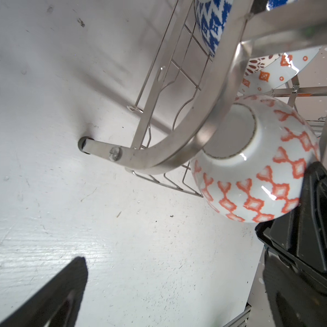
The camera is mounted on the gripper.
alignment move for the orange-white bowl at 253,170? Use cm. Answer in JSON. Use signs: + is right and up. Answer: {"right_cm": 5.9, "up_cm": 2.1}
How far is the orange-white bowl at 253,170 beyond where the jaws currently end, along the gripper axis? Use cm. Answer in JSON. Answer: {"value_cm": 5.5}
